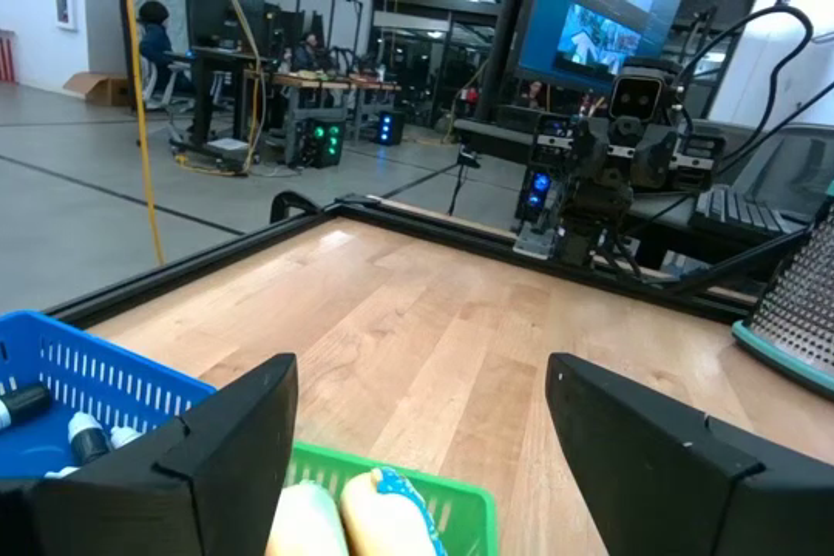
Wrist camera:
Q1. The green basket seen at (461, 502) closer than 6 centimetres to the fingertips? Answer yes or no.
A1. No.

Q2. what is distance of the blue basket seen at (19, 349) to the camera
(Unit: centimetres) A rough figure will do. Spell it out.
A2. Thirty-one centimetres.

Q3. Please say whether the blue basket seen at (19, 349) lies to the right of the robot's hand. Answer yes or no.
A3. No.

